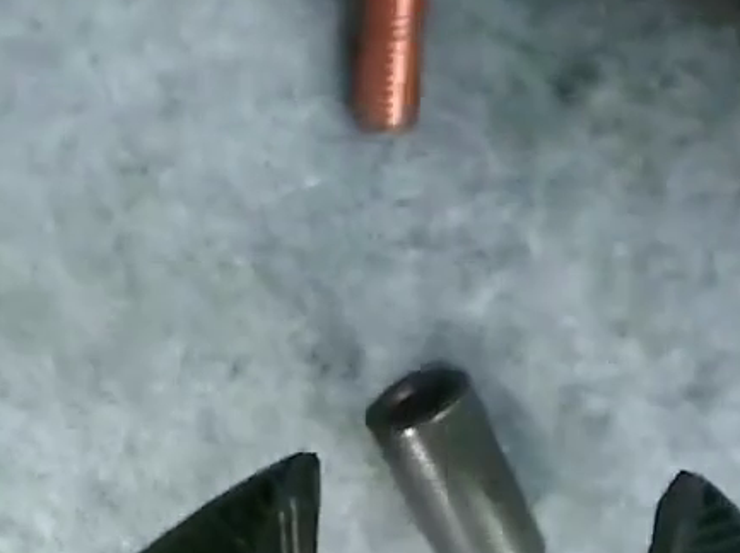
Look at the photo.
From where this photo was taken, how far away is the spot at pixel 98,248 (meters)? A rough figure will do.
0.13 m
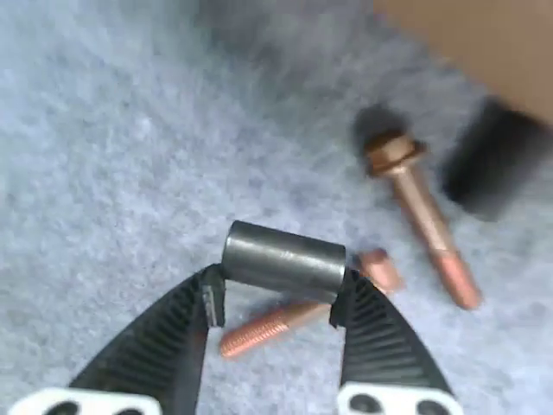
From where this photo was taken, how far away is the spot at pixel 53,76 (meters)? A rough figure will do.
0.14 m
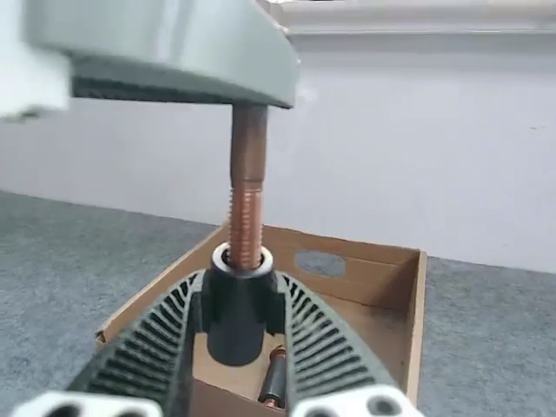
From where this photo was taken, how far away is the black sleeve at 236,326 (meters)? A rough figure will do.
0.12 m
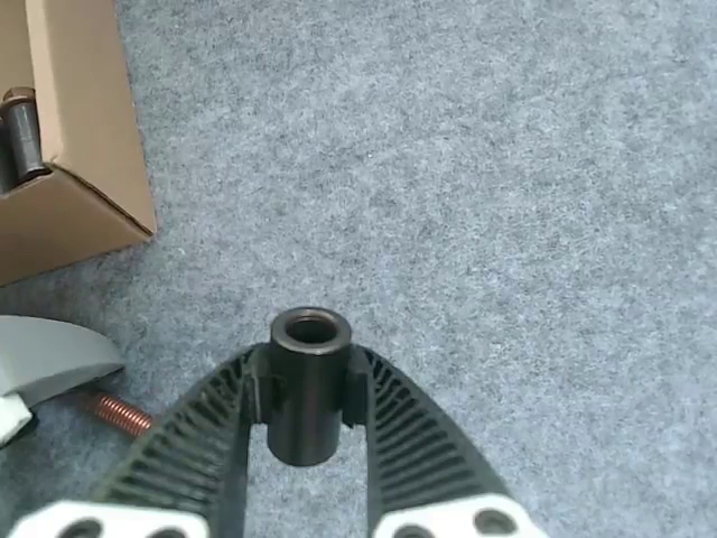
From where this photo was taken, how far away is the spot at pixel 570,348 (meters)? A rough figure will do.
0.19 m
